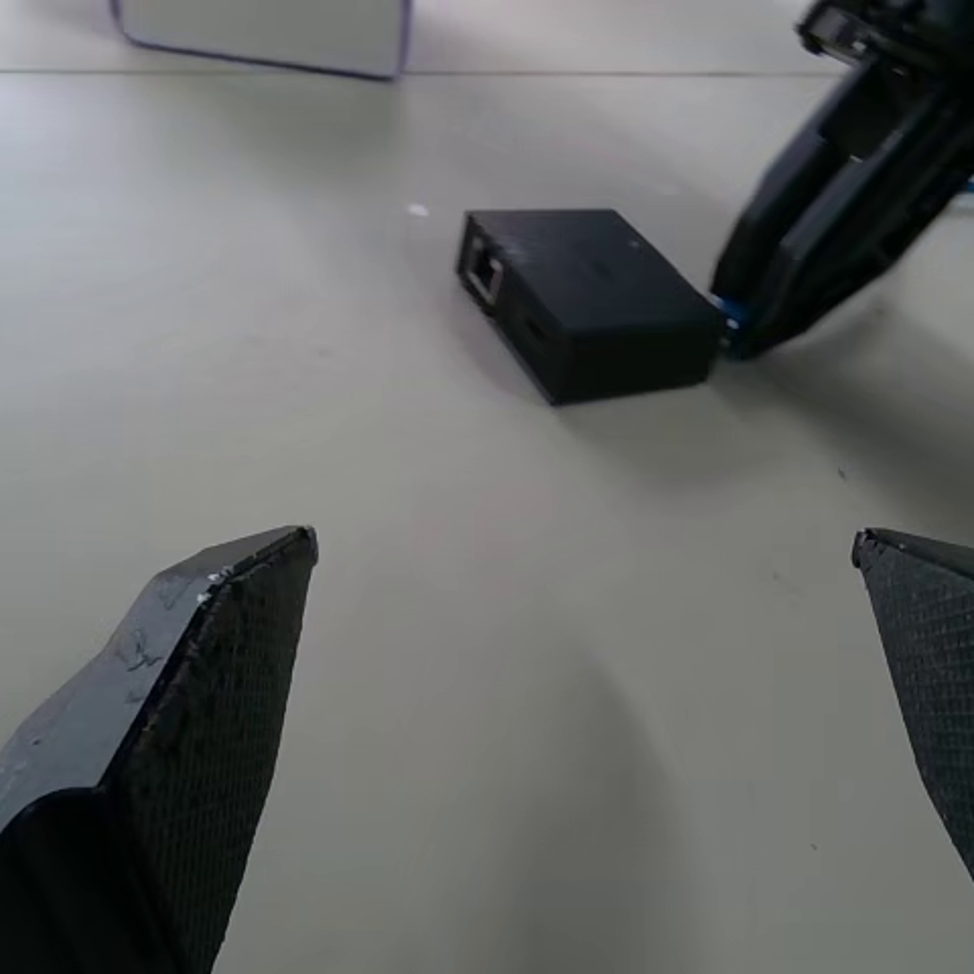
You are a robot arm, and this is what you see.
[INFO] width across the small black box (millimetres): 57
[INFO] the small black box camera depth (millimetres): 183
